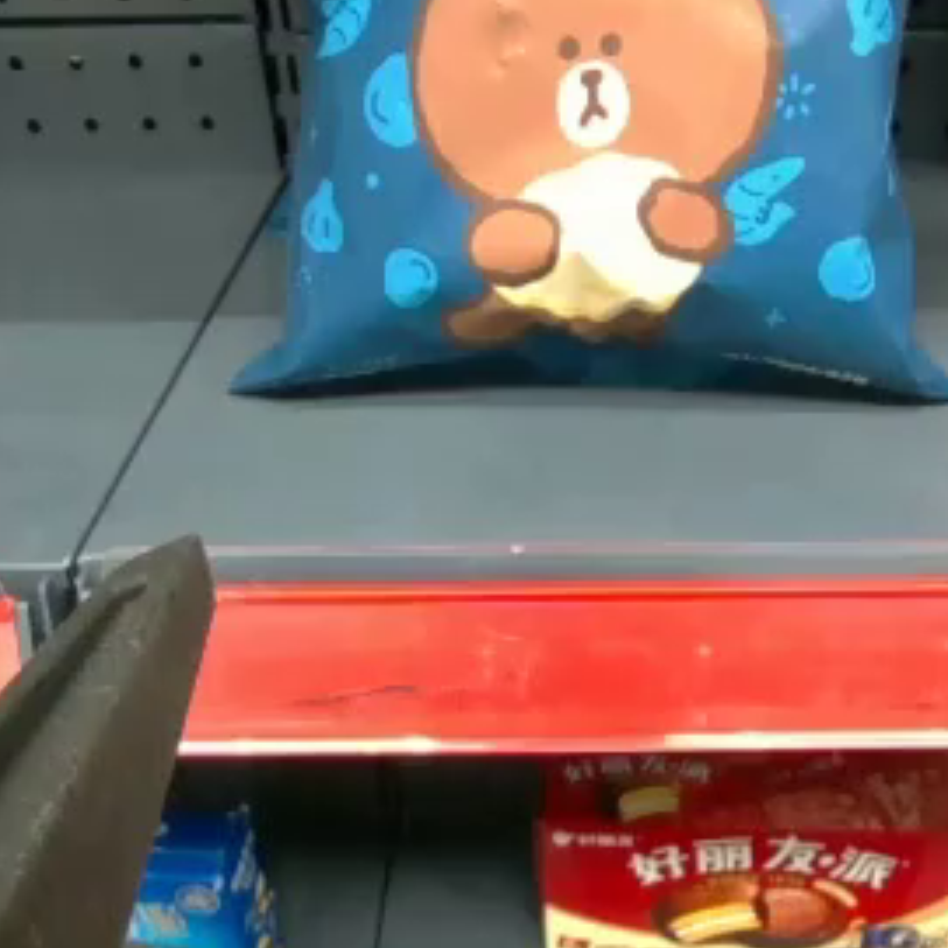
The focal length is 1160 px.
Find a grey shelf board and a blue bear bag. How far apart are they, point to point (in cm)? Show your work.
Grey shelf board: at (467, 480), depth ≈ 30.0 cm
Blue bear bag: at (599, 211), depth ≈ 29.5 cm
Gap in the image plane ≈ 7.7 cm
Depth gap = 30.0 - 29.5 = 0.5 cm
Straight-line distance = √(gap in the image plane² + depth gap²) = √(7.7² + 0.5²) = 7.7 cm
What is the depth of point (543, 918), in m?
0.653
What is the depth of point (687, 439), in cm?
31.8
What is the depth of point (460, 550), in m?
0.275
